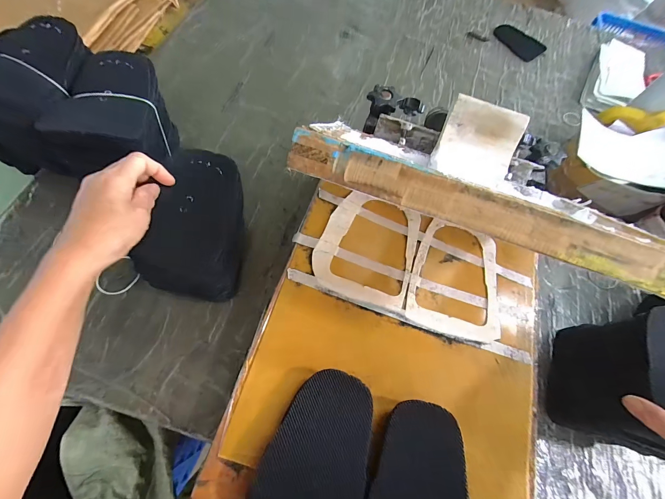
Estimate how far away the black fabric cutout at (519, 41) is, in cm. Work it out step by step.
Endpoints: (496, 26), (538, 56)
Actual size: about 13.3 cm
Size in the image = sqrt((538 - 496)^2 + (56 - 26)^2) = 52 px
Focal length: about 300 px
Depth = focal length * actual size / size in the image = 300 * 13.3 / 52 = 76.7 cm
